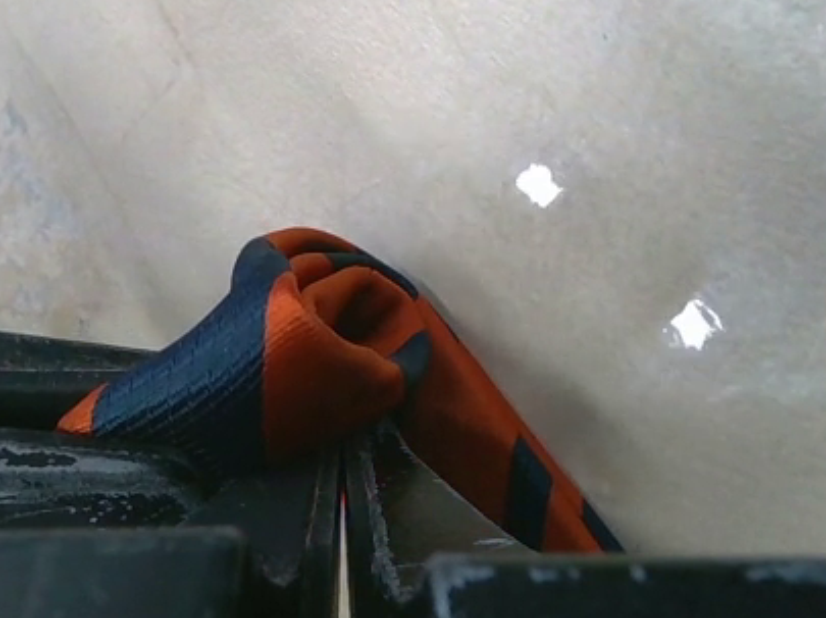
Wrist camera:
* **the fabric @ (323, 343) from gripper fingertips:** 2.5 inches
